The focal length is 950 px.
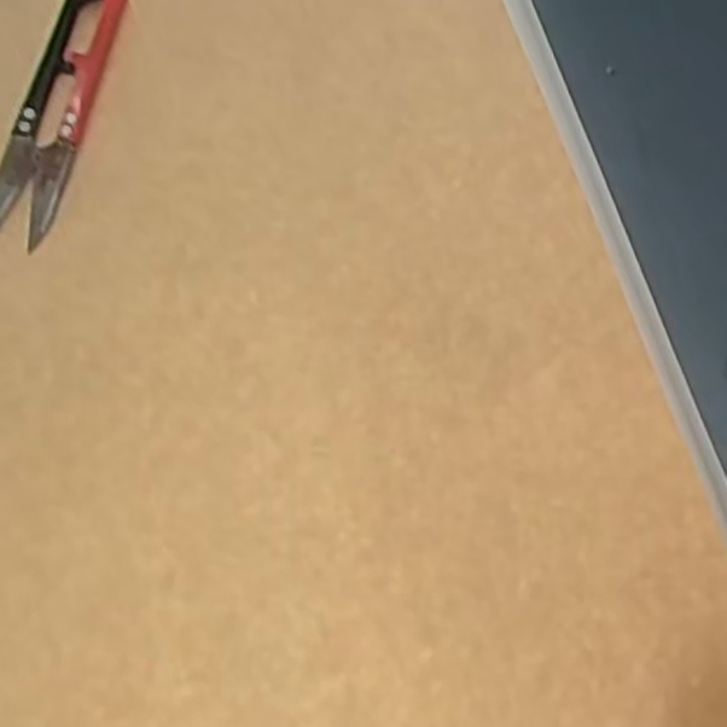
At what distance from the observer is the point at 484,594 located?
0.264 meters

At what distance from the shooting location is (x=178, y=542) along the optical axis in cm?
27.8

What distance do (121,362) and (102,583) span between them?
0.067 m

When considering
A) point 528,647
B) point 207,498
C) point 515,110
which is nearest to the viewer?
point 528,647

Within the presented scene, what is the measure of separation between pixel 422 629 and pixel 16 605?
116 millimetres

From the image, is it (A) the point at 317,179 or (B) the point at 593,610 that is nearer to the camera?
(B) the point at 593,610

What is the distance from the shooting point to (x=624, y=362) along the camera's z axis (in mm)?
280

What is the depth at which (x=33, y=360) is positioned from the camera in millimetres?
303

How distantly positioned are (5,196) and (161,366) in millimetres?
82

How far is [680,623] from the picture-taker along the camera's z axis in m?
0.253

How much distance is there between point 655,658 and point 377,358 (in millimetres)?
118

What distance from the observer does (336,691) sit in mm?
259

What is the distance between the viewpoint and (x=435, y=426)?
281 mm

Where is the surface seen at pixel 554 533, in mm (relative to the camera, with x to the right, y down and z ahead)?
(55, 49, 267)

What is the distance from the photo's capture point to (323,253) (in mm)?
304

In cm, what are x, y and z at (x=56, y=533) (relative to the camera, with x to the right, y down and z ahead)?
(-9.0, 5.0, 28.3)

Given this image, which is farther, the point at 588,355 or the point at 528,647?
the point at 588,355

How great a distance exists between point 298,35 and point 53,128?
88mm

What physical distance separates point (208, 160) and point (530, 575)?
0.171 metres

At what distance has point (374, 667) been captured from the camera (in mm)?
260

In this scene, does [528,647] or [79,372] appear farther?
[79,372]

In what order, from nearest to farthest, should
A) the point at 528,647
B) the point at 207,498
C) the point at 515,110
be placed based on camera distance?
the point at 528,647, the point at 207,498, the point at 515,110

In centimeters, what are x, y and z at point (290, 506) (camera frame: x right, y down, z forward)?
(-2.1, 4.2, 27.7)
